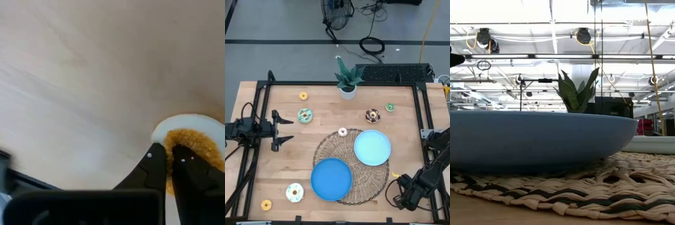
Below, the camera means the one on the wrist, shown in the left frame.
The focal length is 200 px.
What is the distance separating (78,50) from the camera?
81 mm

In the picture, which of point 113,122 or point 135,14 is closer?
point 135,14

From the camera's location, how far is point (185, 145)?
87 millimetres

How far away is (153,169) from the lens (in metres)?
0.070

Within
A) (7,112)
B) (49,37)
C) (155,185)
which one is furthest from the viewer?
(7,112)

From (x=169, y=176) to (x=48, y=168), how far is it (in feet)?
0.234

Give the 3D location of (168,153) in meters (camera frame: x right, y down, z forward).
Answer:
(0.025, 0.018, 0.089)

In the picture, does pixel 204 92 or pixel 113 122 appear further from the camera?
pixel 113 122

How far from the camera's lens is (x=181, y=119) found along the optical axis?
83 mm

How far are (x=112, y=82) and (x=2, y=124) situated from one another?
0.067m

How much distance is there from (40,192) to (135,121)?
5.9cm

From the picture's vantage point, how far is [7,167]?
5.26 inches

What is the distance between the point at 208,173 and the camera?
64 millimetres

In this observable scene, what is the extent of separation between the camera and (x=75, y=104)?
0.096 m

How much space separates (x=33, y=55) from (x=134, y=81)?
0.042 metres

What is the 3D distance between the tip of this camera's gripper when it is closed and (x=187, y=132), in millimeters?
25

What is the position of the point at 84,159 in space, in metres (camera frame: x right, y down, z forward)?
(-0.015, 0.025, 0.113)

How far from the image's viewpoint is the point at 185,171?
70mm

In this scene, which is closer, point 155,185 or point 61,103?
point 155,185

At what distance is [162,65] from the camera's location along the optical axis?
0.074 m

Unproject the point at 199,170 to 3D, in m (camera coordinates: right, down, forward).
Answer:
(0.030, 0.020, 0.067)

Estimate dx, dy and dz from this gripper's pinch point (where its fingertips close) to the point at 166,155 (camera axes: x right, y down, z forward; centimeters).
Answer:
(-0.6, -0.1, -1.9)

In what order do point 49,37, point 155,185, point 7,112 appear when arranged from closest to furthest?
point 155,185
point 49,37
point 7,112

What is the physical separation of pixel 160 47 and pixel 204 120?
35 mm

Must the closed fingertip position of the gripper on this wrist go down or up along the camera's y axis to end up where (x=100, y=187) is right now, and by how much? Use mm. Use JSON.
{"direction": "down", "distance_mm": 25}

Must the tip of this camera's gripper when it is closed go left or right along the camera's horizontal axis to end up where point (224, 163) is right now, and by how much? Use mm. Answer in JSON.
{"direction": "right", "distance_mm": 21}

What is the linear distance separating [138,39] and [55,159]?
80mm
